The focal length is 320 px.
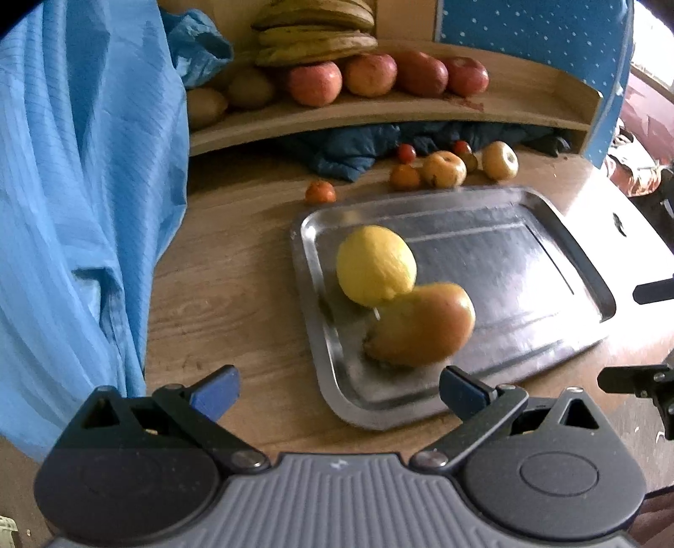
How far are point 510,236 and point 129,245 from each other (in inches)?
14.02

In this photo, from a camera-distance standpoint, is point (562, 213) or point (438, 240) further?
point (562, 213)

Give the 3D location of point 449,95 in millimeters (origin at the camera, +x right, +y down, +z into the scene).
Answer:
(153, -268, 351)

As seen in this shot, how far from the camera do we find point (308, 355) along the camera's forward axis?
21.9 cm

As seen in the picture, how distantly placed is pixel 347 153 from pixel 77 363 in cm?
32.3

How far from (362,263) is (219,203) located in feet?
0.664

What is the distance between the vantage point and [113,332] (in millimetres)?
166

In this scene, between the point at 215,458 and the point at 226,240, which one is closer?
the point at 215,458

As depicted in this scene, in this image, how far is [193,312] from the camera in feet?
0.781

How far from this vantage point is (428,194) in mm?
300

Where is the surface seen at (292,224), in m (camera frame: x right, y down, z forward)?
(-0.041, -0.059, 0.275)

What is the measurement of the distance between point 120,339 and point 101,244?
64mm

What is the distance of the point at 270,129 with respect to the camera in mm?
294

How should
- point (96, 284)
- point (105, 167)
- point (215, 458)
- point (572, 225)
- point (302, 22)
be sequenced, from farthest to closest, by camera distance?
point (572, 225)
point (302, 22)
point (105, 167)
point (96, 284)
point (215, 458)

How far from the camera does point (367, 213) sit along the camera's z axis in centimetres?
29.4

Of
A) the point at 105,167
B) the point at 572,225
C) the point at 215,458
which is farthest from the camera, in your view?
the point at 572,225

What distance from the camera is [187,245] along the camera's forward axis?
0.926ft

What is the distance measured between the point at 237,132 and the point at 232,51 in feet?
0.344

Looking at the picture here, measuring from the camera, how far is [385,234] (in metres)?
0.215

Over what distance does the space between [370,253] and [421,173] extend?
16.9 centimetres

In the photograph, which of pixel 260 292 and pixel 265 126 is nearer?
pixel 260 292

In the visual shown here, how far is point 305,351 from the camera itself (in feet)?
0.724

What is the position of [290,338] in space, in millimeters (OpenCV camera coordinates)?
(-35, 35, 227)
